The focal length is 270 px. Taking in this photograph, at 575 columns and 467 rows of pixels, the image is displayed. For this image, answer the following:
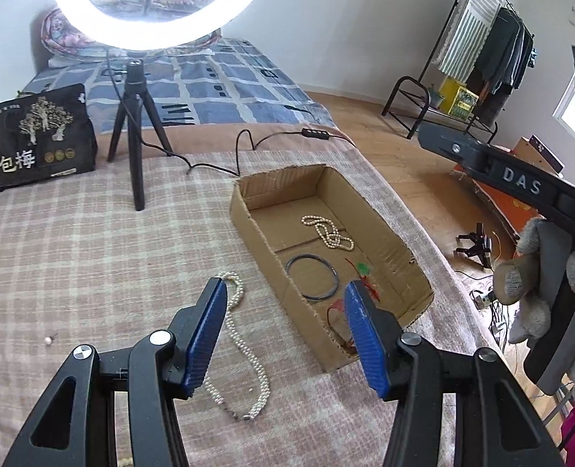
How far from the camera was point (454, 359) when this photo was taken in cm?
6.9

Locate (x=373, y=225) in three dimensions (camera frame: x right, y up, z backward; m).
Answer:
(0.124, 0.011, -0.386)

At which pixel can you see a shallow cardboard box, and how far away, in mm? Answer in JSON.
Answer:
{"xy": [408, 262], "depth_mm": 351}

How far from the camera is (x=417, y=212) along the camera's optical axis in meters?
1.13

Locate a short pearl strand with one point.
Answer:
[328, 235]

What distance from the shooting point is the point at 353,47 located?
1541 mm

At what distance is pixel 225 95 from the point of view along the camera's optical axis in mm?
684

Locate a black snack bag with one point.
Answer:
(31, 137)

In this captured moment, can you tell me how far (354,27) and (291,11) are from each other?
468mm

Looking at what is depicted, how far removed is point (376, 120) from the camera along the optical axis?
5.669 feet

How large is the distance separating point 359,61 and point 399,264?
184.9 centimetres

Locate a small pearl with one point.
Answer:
[48,340]

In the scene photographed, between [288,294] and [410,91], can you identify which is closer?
[288,294]

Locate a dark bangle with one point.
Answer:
(312, 278)

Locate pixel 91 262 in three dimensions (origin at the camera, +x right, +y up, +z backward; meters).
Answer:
(-0.241, -0.040, -0.275)

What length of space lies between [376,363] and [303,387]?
222mm

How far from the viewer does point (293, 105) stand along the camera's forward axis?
73.9 cm

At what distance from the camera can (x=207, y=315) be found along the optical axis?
9.2 cm

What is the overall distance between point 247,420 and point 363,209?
317mm

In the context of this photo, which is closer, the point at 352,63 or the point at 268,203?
the point at 268,203

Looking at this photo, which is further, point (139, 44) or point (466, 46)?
point (466, 46)

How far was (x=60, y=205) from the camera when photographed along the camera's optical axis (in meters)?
0.30

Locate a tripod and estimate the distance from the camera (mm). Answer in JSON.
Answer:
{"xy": [134, 148], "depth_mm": 318}
